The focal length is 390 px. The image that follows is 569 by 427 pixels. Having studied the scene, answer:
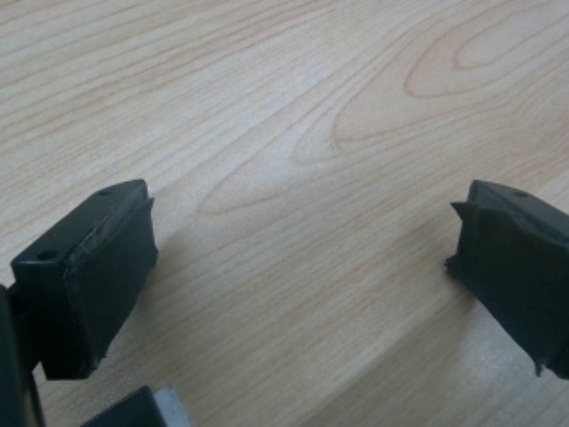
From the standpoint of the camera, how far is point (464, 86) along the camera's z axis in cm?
12.6

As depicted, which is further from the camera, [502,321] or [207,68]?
[207,68]

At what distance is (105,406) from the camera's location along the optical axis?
0.087m

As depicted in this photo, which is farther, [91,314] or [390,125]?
[390,125]

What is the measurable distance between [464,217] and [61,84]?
12.8cm

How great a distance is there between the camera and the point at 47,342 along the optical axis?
65mm

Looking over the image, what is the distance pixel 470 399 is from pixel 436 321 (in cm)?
1.8

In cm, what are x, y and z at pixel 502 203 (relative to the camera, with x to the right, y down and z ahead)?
(4.5, -0.2, 8.1)

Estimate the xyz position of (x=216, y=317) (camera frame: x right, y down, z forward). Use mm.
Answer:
(-17, 26, 96)

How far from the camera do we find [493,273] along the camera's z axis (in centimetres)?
8.3

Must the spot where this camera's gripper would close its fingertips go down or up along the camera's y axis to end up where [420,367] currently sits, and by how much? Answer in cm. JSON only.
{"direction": "down", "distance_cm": 3.5}

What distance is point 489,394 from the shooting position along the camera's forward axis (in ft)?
0.294

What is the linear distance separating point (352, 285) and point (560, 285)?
4.5 cm

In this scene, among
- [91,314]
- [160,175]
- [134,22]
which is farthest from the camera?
[134,22]

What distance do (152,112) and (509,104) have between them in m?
0.113

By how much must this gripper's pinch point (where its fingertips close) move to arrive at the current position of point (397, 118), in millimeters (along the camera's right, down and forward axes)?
(27, -32, 8)

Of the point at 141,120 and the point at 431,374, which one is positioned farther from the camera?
the point at 141,120

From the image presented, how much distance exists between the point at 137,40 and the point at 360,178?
0.299 ft

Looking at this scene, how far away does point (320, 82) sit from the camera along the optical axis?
0.126 metres

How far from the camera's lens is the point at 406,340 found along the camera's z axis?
0.094 m

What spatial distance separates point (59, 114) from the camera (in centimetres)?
12.0

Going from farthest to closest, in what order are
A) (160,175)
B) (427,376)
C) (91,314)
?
(160,175) → (427,376) → (91,314)

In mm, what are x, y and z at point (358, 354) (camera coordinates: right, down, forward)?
(18, 34, 93)

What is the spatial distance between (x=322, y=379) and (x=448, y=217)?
55 mm

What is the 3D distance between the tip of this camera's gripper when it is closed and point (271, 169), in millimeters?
19

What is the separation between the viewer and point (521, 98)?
12.4cm

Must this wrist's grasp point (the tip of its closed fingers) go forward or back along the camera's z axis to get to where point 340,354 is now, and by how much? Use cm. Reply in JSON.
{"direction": "back", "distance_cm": 1.9}
